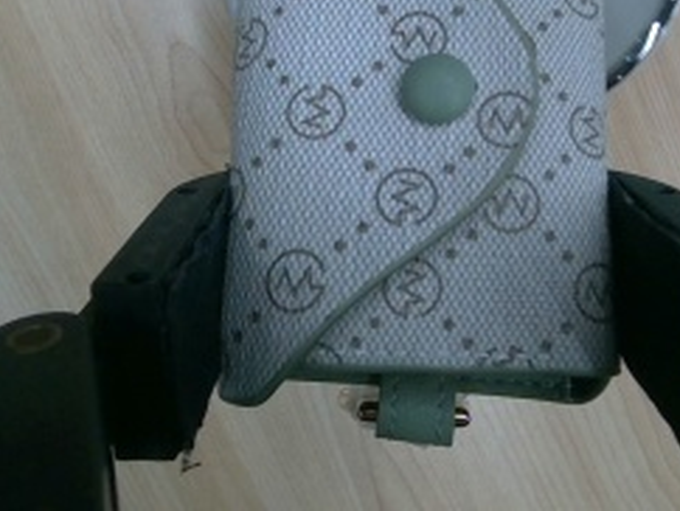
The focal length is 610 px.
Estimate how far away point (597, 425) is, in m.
0.27
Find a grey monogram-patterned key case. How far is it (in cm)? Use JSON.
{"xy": [417, 119], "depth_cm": 8.4}
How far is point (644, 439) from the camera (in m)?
0.27
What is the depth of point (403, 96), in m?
0.08
